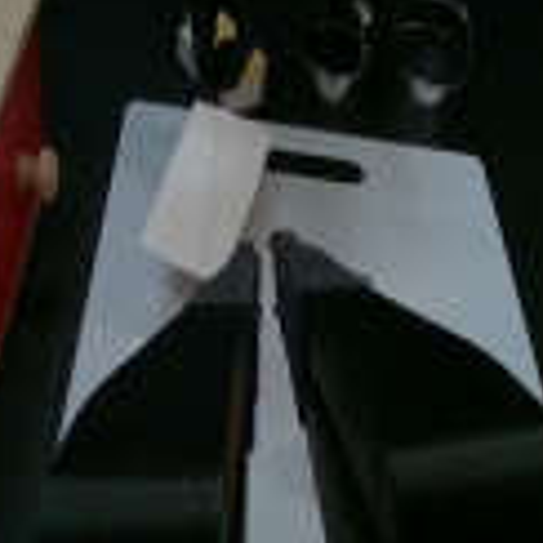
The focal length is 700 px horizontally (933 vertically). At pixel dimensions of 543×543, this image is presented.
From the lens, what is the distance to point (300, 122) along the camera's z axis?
49.9 centimetres

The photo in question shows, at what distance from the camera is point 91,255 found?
41.1 centimetres

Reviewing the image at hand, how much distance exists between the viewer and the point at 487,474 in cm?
7.5

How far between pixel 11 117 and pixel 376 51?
31.7 cm

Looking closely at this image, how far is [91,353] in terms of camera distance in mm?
376

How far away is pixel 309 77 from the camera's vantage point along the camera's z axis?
51.8cm

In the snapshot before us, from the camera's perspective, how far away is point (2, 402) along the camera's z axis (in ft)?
1.16

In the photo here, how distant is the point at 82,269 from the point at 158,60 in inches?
6.41

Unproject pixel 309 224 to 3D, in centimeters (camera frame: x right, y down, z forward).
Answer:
(2.4, -2.3, 44.9)

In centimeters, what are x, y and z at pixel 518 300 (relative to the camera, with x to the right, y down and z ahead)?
(15.3, 1.3, 44.1)

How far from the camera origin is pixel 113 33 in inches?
20.64

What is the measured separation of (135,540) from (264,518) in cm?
27.9

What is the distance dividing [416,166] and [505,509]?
431 millimetres

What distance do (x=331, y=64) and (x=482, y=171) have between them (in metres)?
0.12

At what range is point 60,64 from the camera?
0.50 meters

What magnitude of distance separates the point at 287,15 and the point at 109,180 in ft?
0.67

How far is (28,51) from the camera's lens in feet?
1.19

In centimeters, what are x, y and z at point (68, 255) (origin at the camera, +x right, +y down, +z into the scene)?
(-11.9, -0.7, 40.8)
